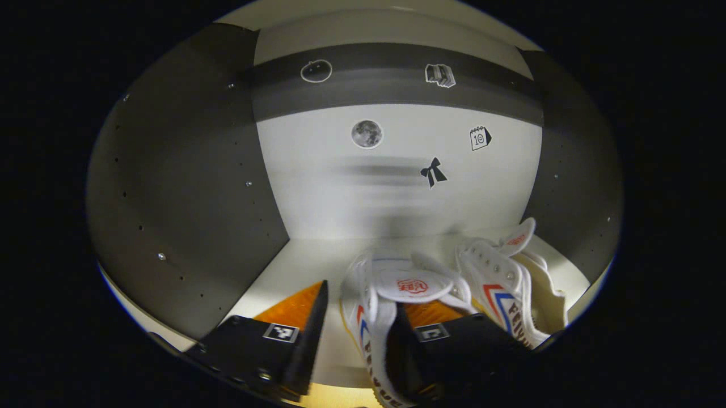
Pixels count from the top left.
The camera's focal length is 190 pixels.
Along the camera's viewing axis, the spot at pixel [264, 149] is 23 centimeters out.
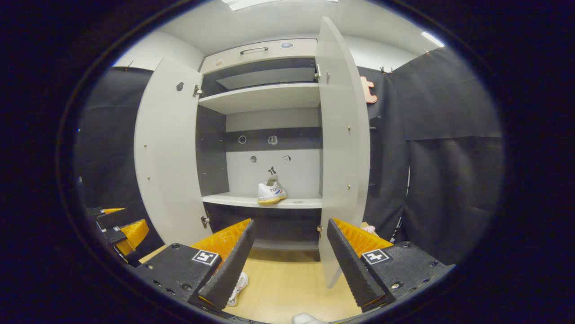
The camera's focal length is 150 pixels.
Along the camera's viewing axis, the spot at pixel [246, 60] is 39 centimeters out.
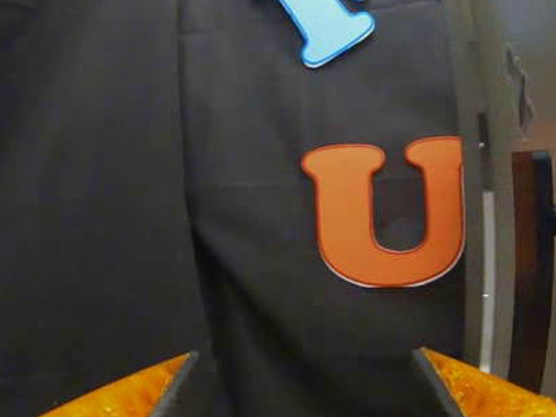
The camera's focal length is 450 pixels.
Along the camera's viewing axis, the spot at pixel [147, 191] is 81 centimeters out.
